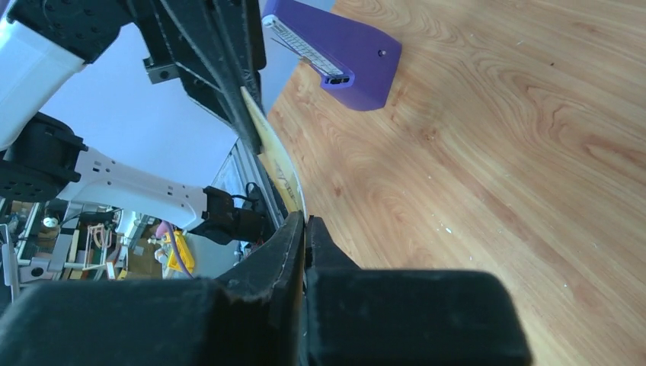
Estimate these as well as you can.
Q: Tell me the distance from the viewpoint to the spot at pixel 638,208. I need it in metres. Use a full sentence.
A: Seen from the camera, the spot at pixel 638,208 lies at a depth of 0.251 m.
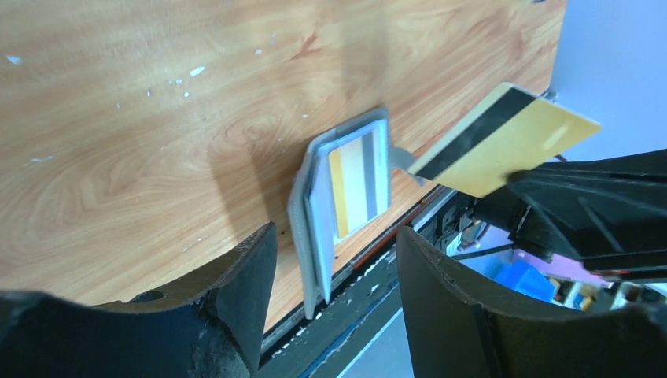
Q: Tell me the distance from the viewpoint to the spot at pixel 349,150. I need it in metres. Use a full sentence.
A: Seen from the camera, the spot at pixel 349,150 lies at a depth of 0.263 m.
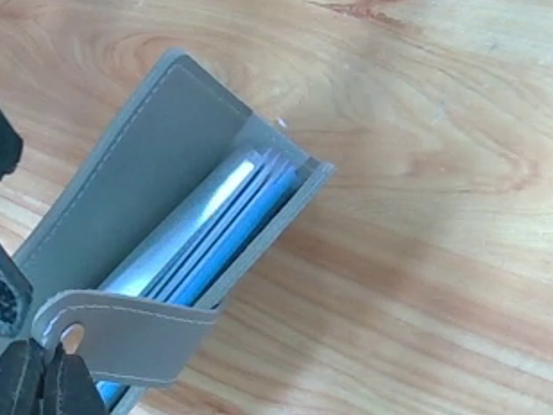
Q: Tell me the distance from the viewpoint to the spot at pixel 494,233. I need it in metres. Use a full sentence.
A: Seen from the camera, the spot at pixel 494,233 lies at a depth of 0.238 m.
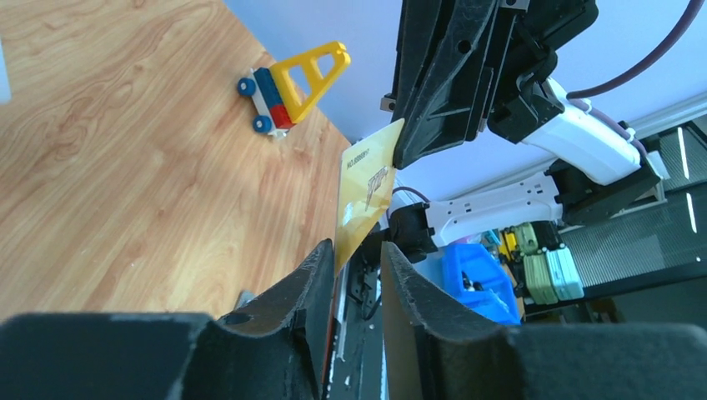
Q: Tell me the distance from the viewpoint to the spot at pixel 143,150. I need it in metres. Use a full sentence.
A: Seen from the camera, the spot at pixel 143,150 lies at a depth of 0.389 m.
